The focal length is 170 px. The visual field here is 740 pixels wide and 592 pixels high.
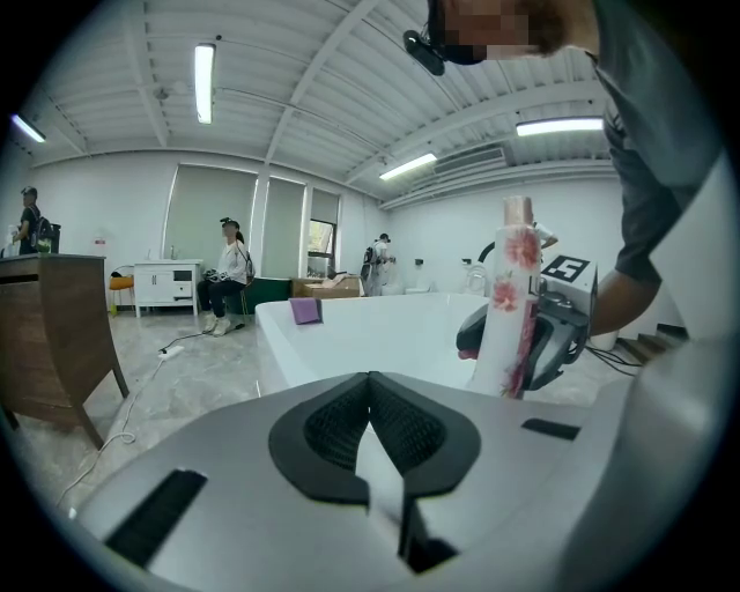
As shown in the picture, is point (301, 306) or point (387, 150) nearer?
point (301, 306)

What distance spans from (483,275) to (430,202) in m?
2.085

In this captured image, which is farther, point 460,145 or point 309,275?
point 309,275

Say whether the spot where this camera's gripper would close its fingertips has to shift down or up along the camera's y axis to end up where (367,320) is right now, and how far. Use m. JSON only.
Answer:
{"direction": "down", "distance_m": 0.095}

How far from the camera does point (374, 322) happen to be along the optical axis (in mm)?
928

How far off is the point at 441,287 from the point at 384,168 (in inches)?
107.11

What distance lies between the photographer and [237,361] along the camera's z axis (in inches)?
43.56

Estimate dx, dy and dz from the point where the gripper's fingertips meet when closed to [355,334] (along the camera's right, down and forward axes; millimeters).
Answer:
(-72, 155, 734)

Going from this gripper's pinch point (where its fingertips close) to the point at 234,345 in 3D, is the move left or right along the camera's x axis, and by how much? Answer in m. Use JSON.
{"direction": "left", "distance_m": 1.242}

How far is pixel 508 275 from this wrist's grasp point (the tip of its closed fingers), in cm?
14.0

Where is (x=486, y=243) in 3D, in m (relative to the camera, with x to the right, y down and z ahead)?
(2.180, -0.915, 2.805)

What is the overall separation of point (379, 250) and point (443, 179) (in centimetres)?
187.5

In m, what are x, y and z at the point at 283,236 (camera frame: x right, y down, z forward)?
(-1.645, -1.097, 3.110)

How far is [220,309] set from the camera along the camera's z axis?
1.475m

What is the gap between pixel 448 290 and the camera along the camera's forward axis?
3.419 meters

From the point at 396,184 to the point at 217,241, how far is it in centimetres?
383.8

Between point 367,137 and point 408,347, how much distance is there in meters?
3.015

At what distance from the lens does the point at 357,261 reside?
162.92 inches

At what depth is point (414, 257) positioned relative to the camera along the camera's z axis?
4.001 m

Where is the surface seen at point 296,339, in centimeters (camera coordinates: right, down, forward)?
(-28.9, 18.8, 65.9)

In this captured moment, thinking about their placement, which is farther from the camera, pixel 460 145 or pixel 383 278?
pixel 383 278

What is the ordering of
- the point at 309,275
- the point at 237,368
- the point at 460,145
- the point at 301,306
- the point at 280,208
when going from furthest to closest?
the point at 309,275, the point at 280,208, the point at 460,145, the point at 237,368, the point at 301,306

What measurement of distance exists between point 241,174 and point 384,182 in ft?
9.750

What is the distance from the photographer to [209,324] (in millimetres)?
1499

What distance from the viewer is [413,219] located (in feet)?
13.027

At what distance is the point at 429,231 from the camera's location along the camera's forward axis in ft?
12.072

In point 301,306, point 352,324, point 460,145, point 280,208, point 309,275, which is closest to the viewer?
point 301,306
